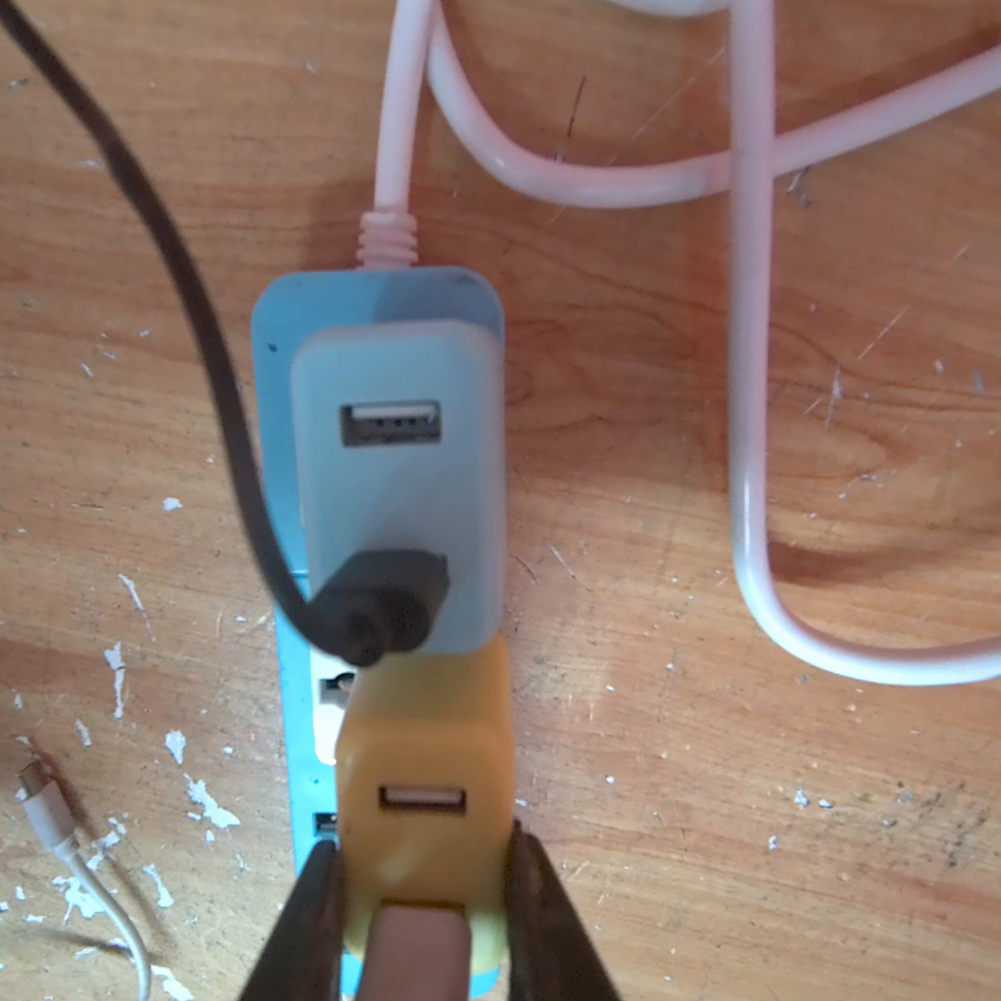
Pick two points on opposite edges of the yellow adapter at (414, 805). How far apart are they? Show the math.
Physical size ≈ 2.4 cm
Endpoints: (338, 805), (513, 805)
Apparent size = 513 − 338 = 175 px
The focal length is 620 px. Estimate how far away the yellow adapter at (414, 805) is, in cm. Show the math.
Depth = focal length × physical size / apparent size = 620 × 2.4 / 175 = 8.5 cm
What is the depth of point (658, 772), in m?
0.169
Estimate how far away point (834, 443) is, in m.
0.146
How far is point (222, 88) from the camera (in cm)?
13.7
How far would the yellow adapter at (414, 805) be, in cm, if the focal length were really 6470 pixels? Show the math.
Depth = focal length × physical size / apparent size = 6470 × 2.4 / 175 = 88.7 cm
